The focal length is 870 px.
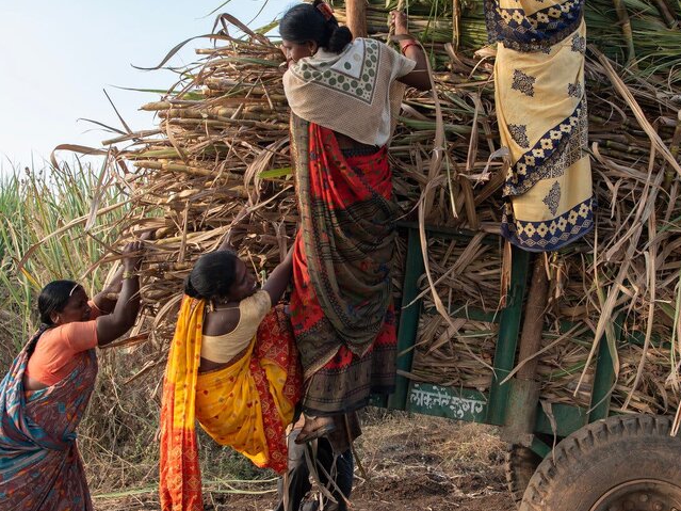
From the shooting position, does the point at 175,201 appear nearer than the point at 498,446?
Yes

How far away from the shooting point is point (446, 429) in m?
7.17

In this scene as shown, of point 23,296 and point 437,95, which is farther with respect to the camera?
point 23,296

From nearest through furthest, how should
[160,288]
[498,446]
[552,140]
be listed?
[552,140] → [160,288] → [498,446]

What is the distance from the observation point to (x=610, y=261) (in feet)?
10.1

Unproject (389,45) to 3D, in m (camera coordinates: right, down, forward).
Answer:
(0.19, -0.81, 3.35)

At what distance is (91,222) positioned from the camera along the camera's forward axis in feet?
11.7

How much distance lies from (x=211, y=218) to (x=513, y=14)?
1.38m

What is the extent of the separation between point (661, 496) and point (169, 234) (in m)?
2.15

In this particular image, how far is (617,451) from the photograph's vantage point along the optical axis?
307cm

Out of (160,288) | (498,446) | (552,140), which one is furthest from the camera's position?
(498,446)

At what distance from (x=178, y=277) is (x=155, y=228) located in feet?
0.72

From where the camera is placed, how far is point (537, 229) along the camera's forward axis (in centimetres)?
306

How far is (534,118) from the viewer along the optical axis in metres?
3.05

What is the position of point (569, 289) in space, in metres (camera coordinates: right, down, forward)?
(0.86, 0.13, 3.22)

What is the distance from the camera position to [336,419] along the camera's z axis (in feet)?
11.0

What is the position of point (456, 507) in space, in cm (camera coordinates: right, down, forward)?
(73, 157, 545)

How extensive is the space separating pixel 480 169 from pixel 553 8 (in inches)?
24.8

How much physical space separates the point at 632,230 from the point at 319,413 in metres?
1.35

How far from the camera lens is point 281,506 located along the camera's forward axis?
163 inches

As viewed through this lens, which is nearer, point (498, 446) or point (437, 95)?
point (437, 95)

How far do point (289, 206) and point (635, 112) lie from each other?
1340 millimetres

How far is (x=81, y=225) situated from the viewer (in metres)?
6.11
